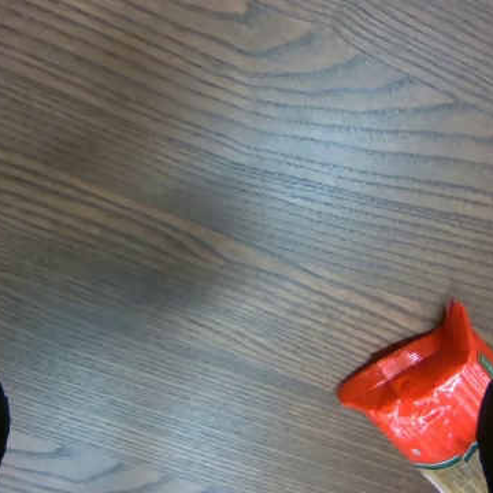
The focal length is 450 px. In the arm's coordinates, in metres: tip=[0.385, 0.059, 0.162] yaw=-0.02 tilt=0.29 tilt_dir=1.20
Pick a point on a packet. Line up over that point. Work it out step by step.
Packet: at (418, 389)
Spot straight below the gripper: (205, 251)
Gap right in the picture ≈ 0.127 m
Gap up in the picture ≈ -0.081 m
Picture right, in the arm's axes = (cos(yaw), sin(yaw)) = (cos(-0.02), sin(-0.02)) = (1.000, -0.020)
Picture up, in the arm's axes = (-sin(yaw), cos(yaw)) = (0.020, 1.000)
Move = gap right × picture right + gap up × picture up = 0.127 × (1.000, -0.020) + (-0.081) × (0.020, 1.000) = (0.125, -0.084) m
Target = tip + move = (0.385, 0.059) + (0.125, -0.084) = (0.510, -0.025) m
Distance to move = √(0.125² + (-0.084)²) = 0.151 m
Lined up before the move (within 0.02 m)? 0.151 ≥ 0.02, so no
